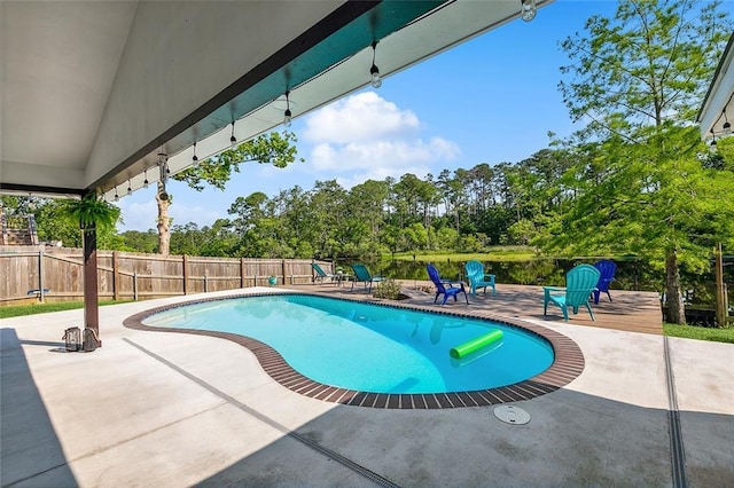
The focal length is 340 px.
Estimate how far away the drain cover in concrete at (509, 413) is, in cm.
263.9
